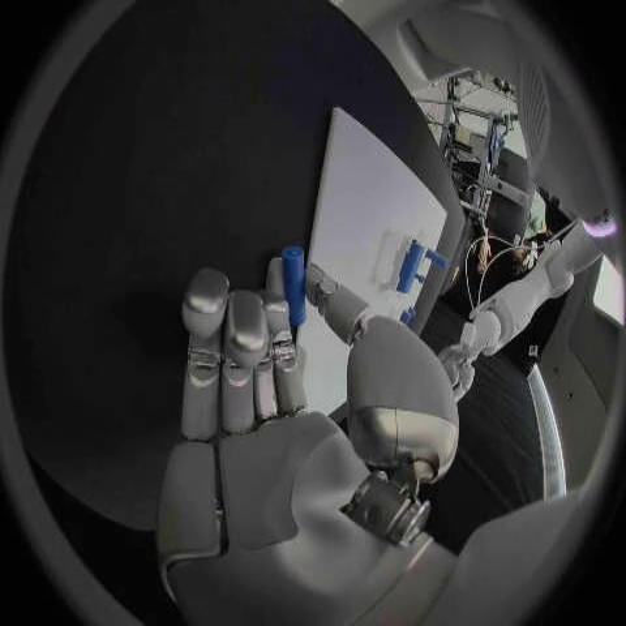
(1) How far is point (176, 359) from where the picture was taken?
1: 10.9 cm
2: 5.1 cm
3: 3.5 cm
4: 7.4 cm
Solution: 1
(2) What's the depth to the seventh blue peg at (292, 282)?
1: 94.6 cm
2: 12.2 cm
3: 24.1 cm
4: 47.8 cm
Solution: 2
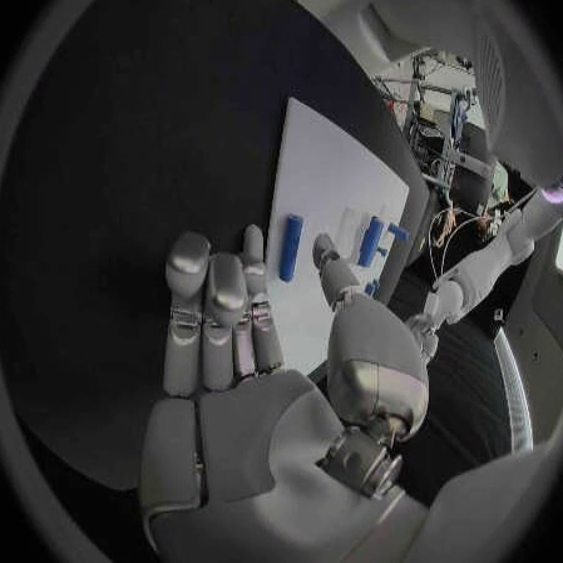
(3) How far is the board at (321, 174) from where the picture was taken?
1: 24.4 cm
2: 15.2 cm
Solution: 2
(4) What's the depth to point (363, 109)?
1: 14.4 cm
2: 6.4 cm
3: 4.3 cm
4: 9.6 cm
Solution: 1
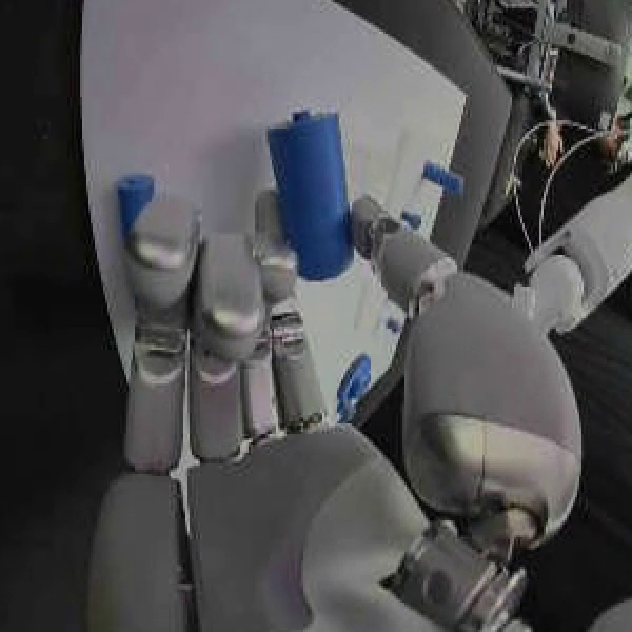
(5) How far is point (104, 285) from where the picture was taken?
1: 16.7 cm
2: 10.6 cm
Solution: 2
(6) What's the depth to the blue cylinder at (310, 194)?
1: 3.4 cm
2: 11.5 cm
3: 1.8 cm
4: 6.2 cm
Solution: 2
